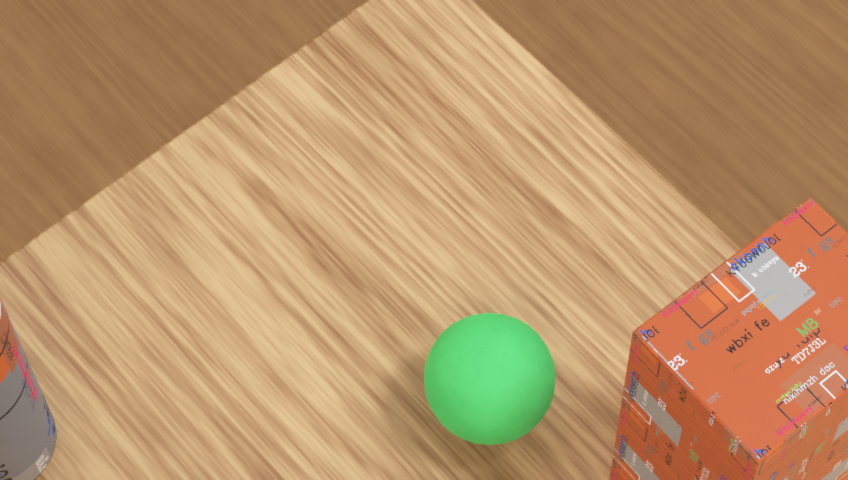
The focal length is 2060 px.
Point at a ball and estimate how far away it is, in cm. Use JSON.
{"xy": [489, 378], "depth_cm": 85.8}
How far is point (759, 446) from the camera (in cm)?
71.7
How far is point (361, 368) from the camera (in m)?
0.921
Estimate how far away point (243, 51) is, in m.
1.778
